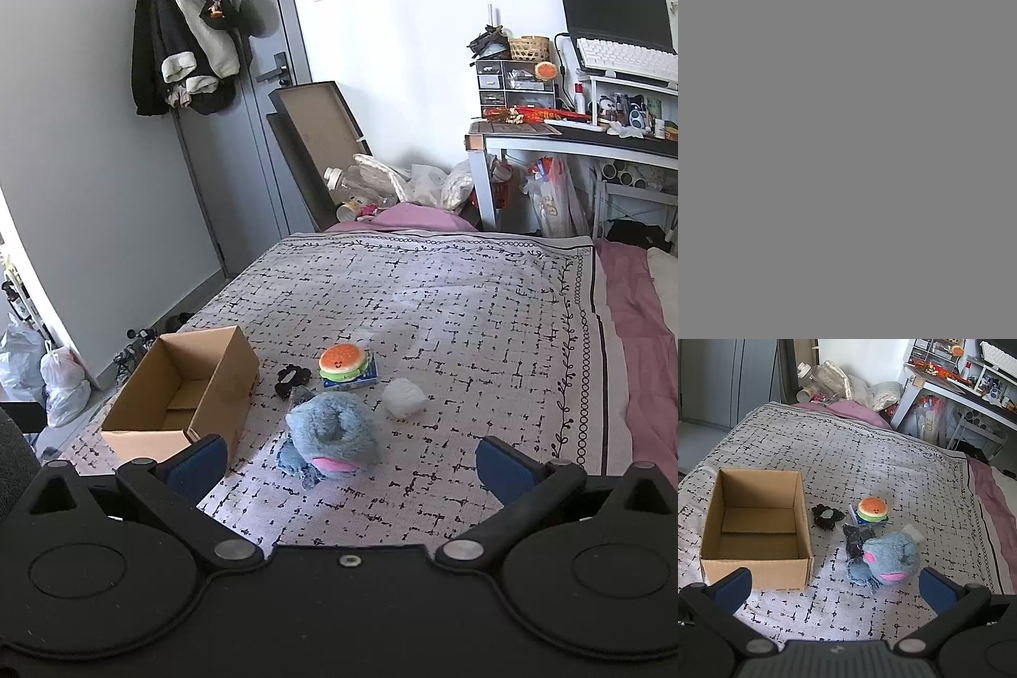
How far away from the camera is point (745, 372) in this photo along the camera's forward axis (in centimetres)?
129.4

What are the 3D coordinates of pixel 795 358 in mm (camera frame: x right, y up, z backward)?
(-206, 616, -926)

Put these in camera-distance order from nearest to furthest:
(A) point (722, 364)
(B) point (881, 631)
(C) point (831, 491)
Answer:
(B) point (881, 631), (C) point (831, 491), (A) point (722, 364)

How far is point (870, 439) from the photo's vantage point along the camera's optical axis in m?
0.830

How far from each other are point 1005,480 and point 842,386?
77.1cm

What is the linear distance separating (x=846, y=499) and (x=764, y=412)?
46.7cm

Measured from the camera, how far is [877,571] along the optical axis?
1.352 ft

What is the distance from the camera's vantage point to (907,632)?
37.3cm

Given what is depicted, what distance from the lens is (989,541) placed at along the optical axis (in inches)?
23.94

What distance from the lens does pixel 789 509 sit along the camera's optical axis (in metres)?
0.516

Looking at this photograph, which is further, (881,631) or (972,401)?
(972,401)

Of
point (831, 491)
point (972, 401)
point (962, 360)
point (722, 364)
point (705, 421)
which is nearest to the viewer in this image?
point (831, 491)

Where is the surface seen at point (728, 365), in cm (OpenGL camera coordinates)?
(-70.1, 85.9, -126.9)

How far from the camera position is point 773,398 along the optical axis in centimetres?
139.1

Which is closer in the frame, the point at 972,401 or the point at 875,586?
the point at 875,586

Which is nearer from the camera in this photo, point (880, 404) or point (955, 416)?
point (880, 404)

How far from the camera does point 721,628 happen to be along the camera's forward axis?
6.3 centimetres

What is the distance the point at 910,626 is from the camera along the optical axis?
38.3cm

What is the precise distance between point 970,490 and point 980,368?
2.338 feet

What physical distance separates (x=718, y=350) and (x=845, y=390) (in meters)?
0.907

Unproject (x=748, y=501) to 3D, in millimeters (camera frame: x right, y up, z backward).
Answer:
(-193, 13, -486)

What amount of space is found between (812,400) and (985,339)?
928 millimetres
